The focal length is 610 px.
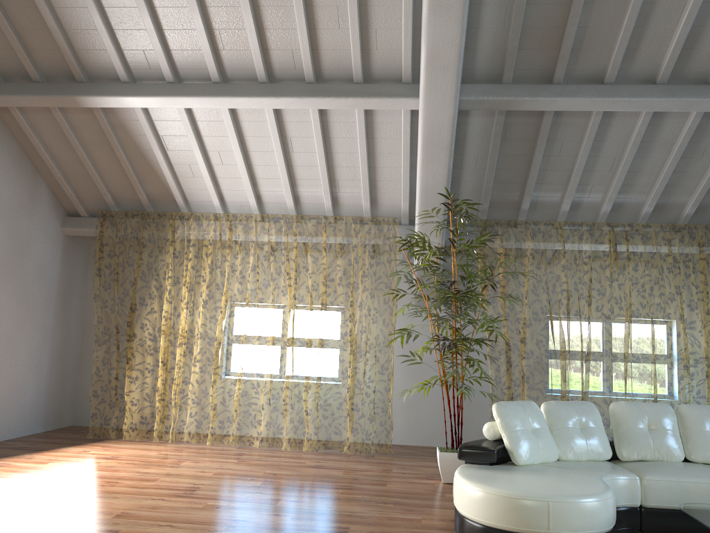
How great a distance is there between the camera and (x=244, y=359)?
14.8 m

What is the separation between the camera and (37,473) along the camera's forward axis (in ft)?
16.2

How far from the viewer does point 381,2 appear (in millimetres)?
4832

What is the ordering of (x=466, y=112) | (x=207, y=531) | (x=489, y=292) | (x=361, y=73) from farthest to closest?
(x=489, y=292)
(x=466, y=112)
(x=361, y=73)
(x=207, y=531)

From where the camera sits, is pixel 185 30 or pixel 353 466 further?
pixel 353 466

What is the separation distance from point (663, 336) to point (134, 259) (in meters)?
12.9

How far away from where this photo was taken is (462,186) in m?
6.51

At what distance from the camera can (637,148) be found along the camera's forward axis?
19.1 ft

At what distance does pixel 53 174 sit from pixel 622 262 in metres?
9.91

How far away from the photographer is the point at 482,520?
3403 millimetres

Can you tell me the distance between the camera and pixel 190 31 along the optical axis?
5.19m

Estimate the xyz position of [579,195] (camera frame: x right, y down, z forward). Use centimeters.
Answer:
(237, -75, 649)

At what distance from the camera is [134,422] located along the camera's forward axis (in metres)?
15.5

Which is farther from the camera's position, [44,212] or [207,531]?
[44,212]

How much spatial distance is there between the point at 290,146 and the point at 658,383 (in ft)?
27.7

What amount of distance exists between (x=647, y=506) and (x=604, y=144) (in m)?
3.35

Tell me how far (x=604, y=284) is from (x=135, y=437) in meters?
11.4

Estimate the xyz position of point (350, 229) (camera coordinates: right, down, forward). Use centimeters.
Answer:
(-10, -86, 1418)

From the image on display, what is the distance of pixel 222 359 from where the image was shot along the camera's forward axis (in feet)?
48.0

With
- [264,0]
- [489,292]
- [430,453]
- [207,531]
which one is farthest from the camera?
[489,292]

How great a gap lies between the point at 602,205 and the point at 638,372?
5853mm

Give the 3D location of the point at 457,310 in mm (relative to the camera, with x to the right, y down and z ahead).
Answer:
(881, 379, 5297)

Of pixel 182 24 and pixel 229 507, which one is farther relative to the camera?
pixel 182 24
